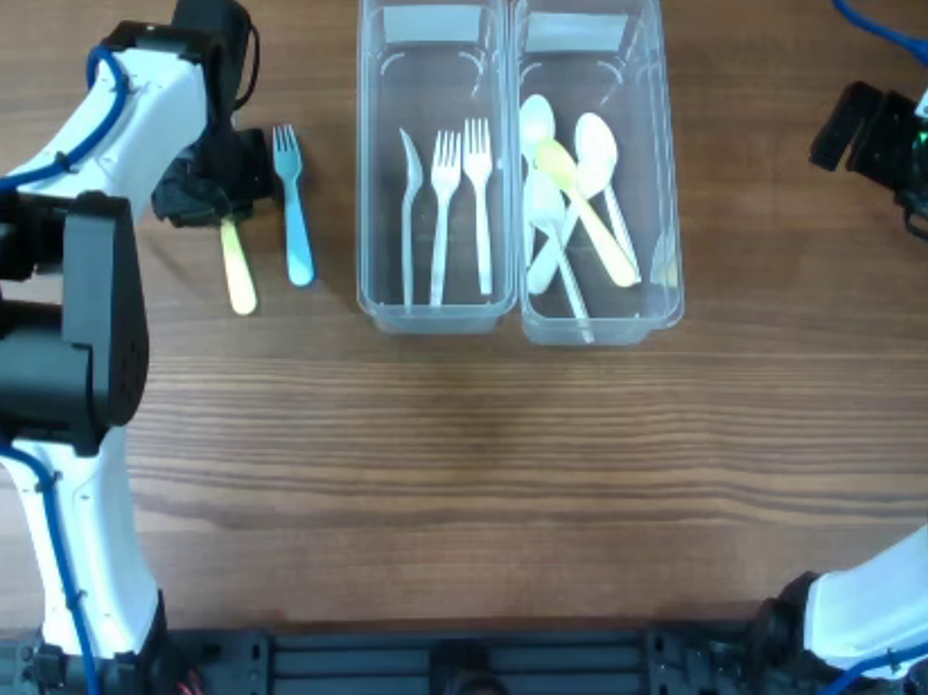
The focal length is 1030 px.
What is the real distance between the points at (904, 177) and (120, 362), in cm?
56.6
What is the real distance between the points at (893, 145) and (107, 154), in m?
0.56
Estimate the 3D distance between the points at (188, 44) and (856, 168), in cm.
48.8
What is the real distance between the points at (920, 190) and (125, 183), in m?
0.56
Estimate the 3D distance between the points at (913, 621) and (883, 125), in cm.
36.7
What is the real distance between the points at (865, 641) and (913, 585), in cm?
8.1
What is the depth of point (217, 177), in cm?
81.9
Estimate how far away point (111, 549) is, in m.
0.63
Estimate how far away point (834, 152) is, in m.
0.79
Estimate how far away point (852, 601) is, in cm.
63.5
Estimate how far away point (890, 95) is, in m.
0.76
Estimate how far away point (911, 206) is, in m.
0.78
